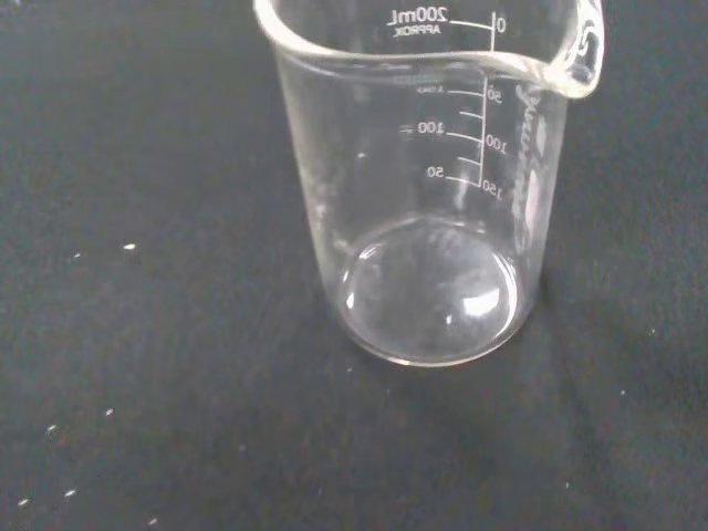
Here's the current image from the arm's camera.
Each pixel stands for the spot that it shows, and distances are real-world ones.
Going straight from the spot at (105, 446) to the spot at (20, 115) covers 7.0 in.
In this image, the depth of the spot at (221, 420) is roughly 7.4 in.
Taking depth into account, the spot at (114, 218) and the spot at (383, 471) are 5.5 in apart.
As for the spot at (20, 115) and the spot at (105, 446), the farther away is the spot at (20, 115).
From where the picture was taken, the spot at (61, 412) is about 7.7 in away.
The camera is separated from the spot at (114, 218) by 9.8 in.
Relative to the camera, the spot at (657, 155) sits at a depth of 9.7 in.
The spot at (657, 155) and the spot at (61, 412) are 8.5 in apart.
